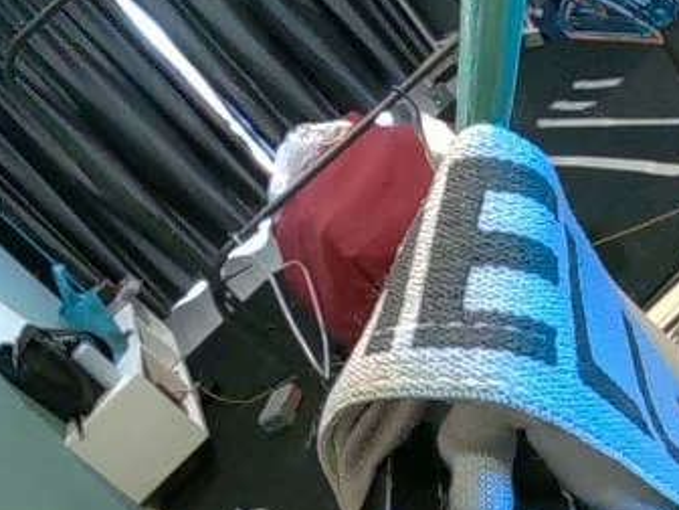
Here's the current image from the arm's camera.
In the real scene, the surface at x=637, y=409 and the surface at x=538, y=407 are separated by 17 millimetres, point to point.
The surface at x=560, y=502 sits 79 millimetres from the camera.
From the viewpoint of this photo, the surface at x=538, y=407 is 74 millimetres away.
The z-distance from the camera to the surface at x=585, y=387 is 79 millimetres.
